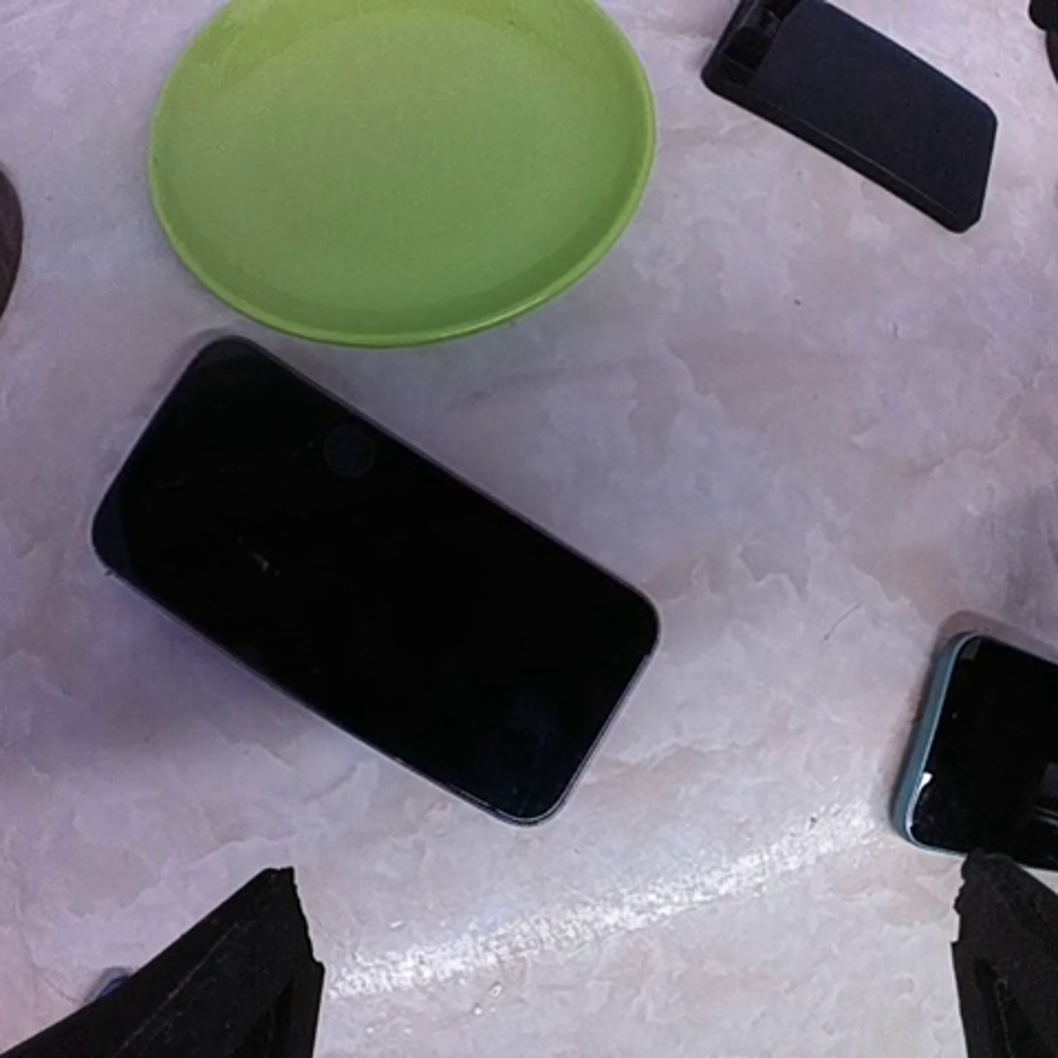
The way the phone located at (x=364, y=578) must go, vertically in the frame, to land at the green plate located at (x=384, y=170) is up.
To be horizontally centred in the photo, the phone would need to move right.
